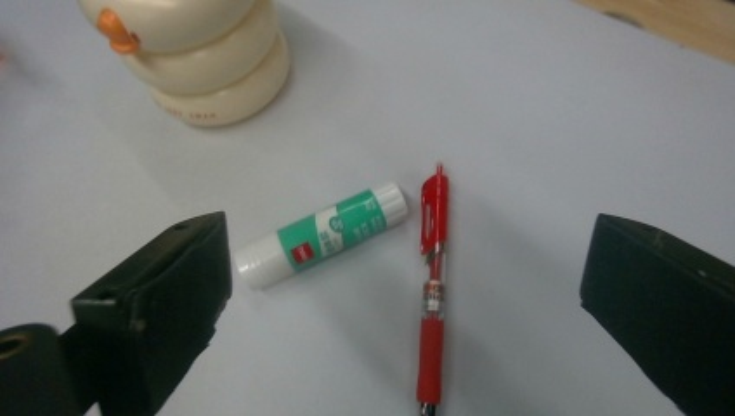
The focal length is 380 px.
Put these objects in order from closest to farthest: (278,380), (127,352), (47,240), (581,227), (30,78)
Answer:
1. (127,352)
2. (278,380)
3. (581,227)
4. (47,240)
5. (30,78)

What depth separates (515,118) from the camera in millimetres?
252

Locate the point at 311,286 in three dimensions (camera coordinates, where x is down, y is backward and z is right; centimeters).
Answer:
(4.5, -21.3, -3.1)

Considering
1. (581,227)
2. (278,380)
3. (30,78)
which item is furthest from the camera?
(30,78)

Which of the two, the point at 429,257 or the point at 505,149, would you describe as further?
the point at 505,149

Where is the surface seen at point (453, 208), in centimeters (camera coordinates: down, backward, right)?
(0.1, -22.6, 5.2)

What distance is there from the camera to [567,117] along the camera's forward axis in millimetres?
249

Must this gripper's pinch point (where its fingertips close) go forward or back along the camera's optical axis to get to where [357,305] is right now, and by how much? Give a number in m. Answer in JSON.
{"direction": "forward", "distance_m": 0.093}

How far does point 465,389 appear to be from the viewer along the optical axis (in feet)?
0.60

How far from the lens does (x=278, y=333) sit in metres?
0.20

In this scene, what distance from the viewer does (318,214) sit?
0.677 feet

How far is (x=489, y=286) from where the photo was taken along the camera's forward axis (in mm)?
204

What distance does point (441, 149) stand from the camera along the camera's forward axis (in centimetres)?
24.6

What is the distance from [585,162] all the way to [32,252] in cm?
35.3

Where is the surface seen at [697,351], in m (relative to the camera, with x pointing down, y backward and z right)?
(0.024, -0.063, 0.055)

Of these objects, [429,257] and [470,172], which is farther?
[470,172]

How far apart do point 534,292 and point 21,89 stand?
1.354 ft

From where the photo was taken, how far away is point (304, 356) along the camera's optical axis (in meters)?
0.20

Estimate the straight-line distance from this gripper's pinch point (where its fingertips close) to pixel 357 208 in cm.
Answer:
9.3

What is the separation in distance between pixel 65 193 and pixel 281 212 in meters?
0.16

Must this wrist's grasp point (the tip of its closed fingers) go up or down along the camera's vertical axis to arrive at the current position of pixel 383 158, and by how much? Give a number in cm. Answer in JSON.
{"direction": "up", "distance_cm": 3.8}

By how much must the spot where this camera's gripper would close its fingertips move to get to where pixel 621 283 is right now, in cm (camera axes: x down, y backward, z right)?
(0.9, 3.6, 4.3)

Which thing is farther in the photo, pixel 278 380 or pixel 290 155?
pixel 290 155

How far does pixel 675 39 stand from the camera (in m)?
0.30

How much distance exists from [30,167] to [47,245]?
2.82 inches

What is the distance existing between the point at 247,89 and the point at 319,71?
0.06 meters

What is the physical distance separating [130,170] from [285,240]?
142mm
